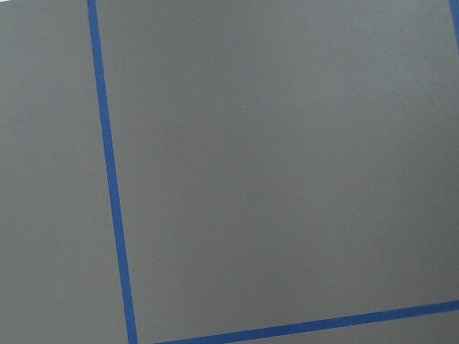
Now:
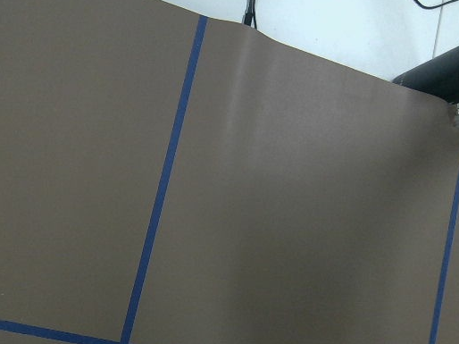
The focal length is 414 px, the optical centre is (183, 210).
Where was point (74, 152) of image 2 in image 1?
[381, 128]
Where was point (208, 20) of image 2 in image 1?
out of view
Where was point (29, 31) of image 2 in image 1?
[292, 35]
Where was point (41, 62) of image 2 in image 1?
[315, 57]
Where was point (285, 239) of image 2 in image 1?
out of view
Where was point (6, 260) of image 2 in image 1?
[364, 254]
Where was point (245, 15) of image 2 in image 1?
out of view
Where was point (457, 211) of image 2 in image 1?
out of view
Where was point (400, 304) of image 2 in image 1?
out of view
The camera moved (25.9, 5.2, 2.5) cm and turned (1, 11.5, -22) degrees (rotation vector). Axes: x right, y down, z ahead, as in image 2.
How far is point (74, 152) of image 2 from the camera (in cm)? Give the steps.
Same point in image 1: (381, 128)
Lens distortion: small
With the camera's turn undone = (381, 128) rotated by (-1, -11.5, 22) degrees = (301, 200)
Disparity in x = 301 - 74 = 227 px
Pixels from centre = 301 - 183 = 118 px
Depth = (focal length * move right - pixels from centre * move ahead) / disparity = (414 * 25.9 - 118 * 2.5) / 227 = (10722.6 - 295) / 227 = 10427.6 / 227 = 45.9 cm
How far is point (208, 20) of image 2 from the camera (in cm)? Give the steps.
Same point in image 1: out of view, so can't triangulate
Estimated depth ≈ 49.8 cm
